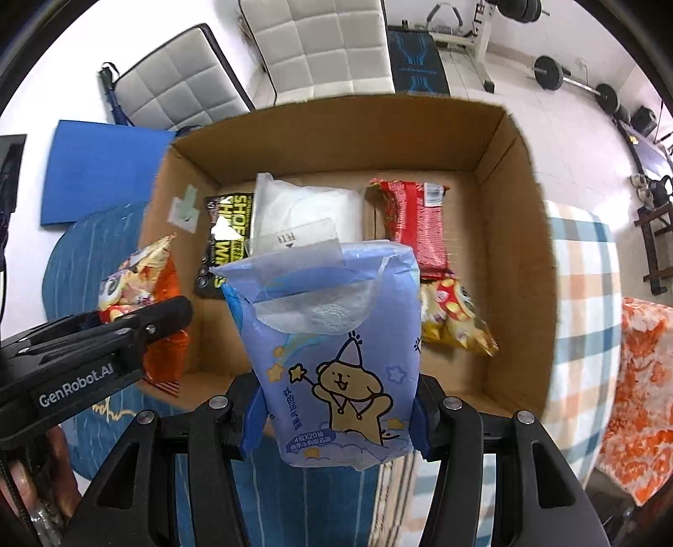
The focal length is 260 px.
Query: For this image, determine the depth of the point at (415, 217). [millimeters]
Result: 236 mm
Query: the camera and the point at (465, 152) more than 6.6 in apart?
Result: Yes
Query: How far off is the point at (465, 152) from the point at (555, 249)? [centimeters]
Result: 15.1 cm
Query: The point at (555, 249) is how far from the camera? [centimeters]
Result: 13.4 cm
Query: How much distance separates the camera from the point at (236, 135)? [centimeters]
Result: 22.4 cm
